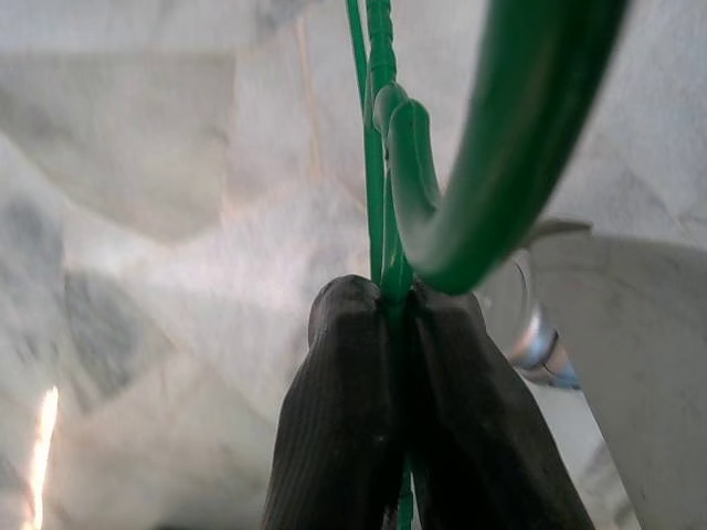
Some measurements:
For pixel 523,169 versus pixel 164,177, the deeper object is pixel 164,177.
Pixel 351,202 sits 63.8 cm from the camera.
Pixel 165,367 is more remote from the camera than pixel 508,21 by 61.9 cm.
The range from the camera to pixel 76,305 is 65.7 cm.
